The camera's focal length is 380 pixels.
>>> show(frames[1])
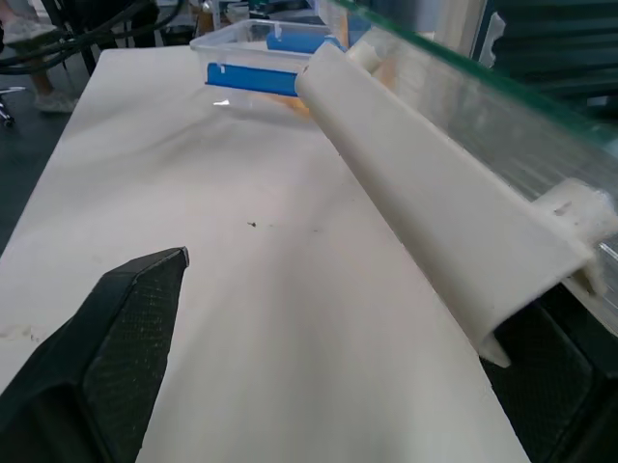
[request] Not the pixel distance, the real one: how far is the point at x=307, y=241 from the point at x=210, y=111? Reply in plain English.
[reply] 225mm
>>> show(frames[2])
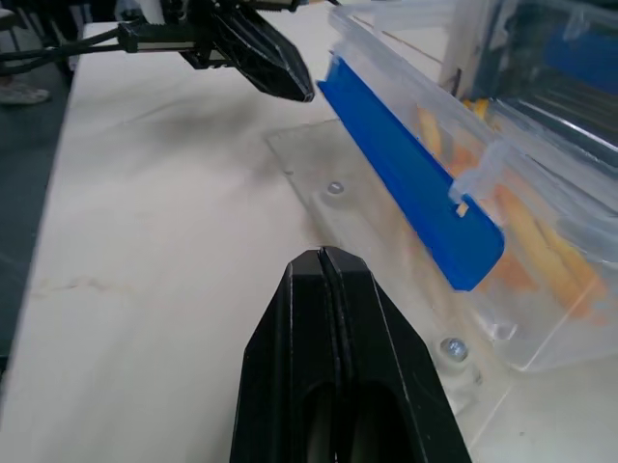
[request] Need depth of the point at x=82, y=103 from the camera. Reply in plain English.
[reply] The depth is 330mm.
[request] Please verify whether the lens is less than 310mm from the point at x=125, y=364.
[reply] yes
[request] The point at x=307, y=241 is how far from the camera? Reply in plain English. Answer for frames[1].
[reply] Depth: 239mm.
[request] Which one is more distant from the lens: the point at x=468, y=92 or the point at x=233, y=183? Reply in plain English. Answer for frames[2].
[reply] Looks like the point at x=468, y=92.
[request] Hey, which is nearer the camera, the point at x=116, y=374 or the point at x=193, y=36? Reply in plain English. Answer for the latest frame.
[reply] The point at x=116, y=374, I think.
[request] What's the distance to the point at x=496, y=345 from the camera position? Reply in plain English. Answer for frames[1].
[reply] Around 73mm.
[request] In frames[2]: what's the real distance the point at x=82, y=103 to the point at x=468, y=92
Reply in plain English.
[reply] Close to 319mm.
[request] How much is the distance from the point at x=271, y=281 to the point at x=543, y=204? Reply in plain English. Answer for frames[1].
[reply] Best guess: 161mm.
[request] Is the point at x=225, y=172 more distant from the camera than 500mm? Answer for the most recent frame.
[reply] no
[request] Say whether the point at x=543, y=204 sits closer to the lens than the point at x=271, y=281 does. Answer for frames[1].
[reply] yes
